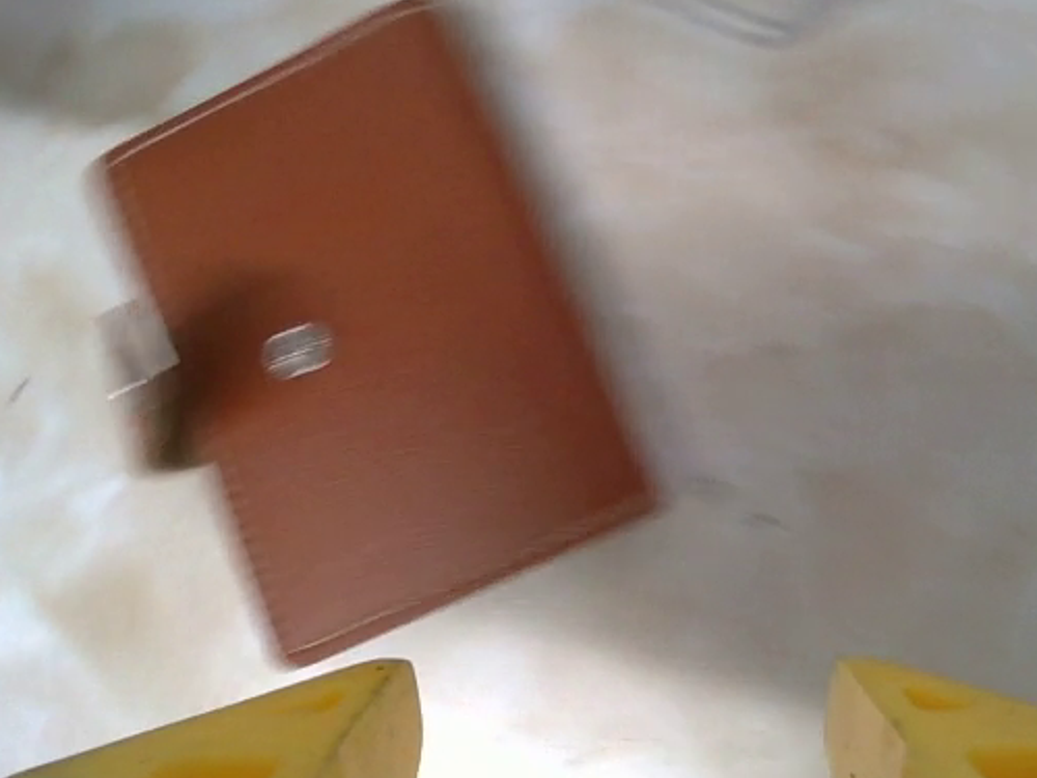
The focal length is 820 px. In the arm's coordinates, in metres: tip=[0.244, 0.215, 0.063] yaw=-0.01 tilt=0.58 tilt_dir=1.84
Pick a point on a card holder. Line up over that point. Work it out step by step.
Card holder: pixel (370, 320)
Spot straight below the gripper: (677, 617)
Gap right in the image ≈ -0.052 m
Gap up in the image ≈ 0.052 m
Image right, in the arm's axes = (cos(yaw), sin(yaw)) = (cos(-0.01), sin(-0.01)) = (1.000, -0.010)
Image up, in the arm's axes = (-sin(yaw), cos(yaw)) = (0.010, 1.000)
Move = gap right × image right + gap up × image up = -0.052 × (1.000, -0.010) + 0.052 × (0.010, 1.000) = (-0.051, 0.053) m
Goal = tip + move = (0.244, 0.215) + (-0.051, 0.053) = (0.193, 0.268) m
Length of the move = √((-0.051)² + 0.053²) = 0.074 m
Lined up before moving (within 0.02 m)? 0.074 ≥ 0.02, so no
